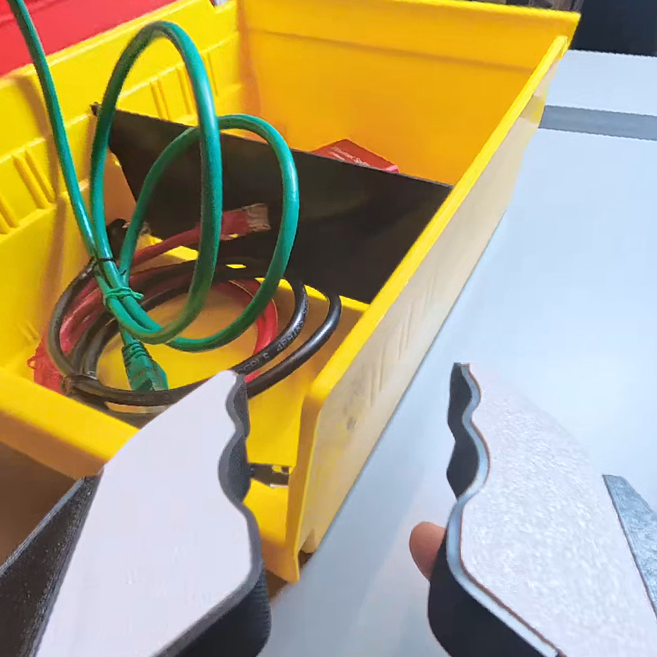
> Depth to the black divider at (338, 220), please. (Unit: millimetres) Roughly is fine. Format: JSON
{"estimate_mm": 245}
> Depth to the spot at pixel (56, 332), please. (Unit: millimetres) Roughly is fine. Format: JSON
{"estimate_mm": 220}
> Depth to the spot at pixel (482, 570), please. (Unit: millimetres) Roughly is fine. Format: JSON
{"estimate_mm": 67}
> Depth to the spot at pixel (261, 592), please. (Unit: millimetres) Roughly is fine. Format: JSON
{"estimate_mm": 68}
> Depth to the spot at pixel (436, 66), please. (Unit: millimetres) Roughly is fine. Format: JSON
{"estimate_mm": 316}
